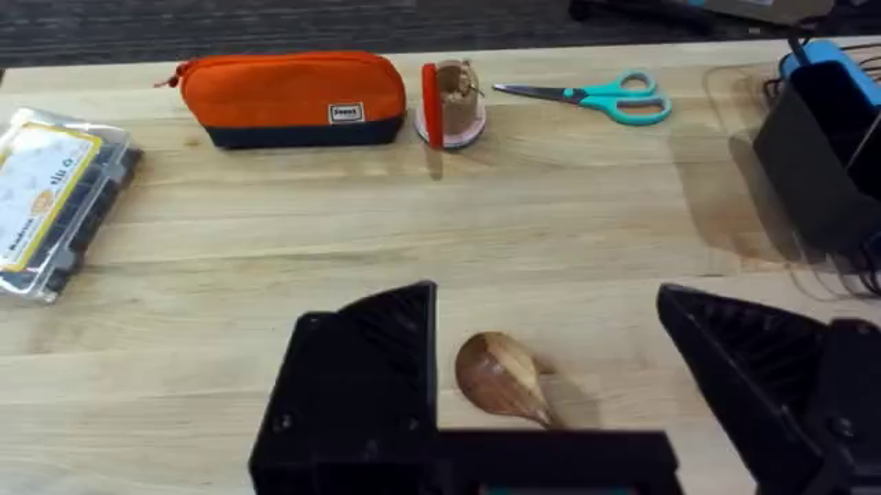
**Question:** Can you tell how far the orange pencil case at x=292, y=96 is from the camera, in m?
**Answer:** 0.517 m

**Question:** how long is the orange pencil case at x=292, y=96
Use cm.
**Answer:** 23.1 cm

